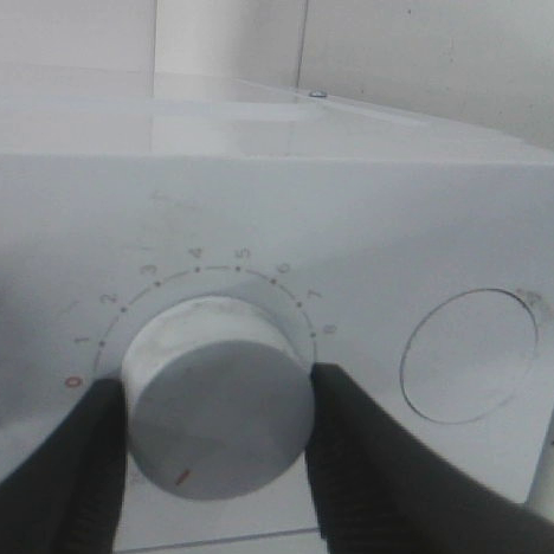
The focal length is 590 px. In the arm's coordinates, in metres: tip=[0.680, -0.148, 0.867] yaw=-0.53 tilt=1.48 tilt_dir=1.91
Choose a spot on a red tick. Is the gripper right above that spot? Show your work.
Red tick: pixel (186, 476)
Where the gripper would land: (203, 416)
Error right in the image ≈ 0.004 m
Error up in the image ≈ -0.011 m
Image right, in the arm's axes = (cos(yaw), sin(yaw)) = (cos(-0.53), sin(-0.53)) = (0.863, -0.506)
Image up, in the arm's axes = (-sin(yaw), cos(yaw)) = (0.506, 0.863)
Move = error right * image right + error up * image up = 0.004 * (0.863, -0.506) + (-0.011) * (0.506, 0.863) = (-0.002, -0.012) m
Target = tip + move = (0.680, -0.148) + (-0.002, -0.012) = (0.678, -0.160) m
Length of the move = sqrt((-0.002)^2 + (-0.012)^2) = 0.012 m
Lined up (within 0.02 m)? 0.012 < 0.02, so yes
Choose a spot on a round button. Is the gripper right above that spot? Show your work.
Round button: pixel (469, 354)
Where the gripper would land: (203, 416)
Error right in the image ≈ -0.006 m (as if seen from straight overhead; perspective puts the point's pixel right of the landing spot)
Error up in the image ≈ 0.015 m
Image right, in the arm's axes = (cos(yaw), sin(yaw)) = (cos(-0.53), sin(-0.53)) = (0.863, -0.506)
Image up, in the arm's axes = (-sin(yaw), cos(yaw)) = (0.506, 0.863)
Move = error right * image right + error up * image up = -0.006 * (0.863, -0.506) + 0.015 * (0.506, 0.863) = (0.002, 0.016) m
Target = tip + move = (0.680, -0.148) + (0.002, 0.016) = (0.682, -0.132) m
Length of the move = sqrt(0.002^2 + 0.016^2) = 0.016 m
Lined up (within 0.02 m)? 0.016 < 0.02, so yes
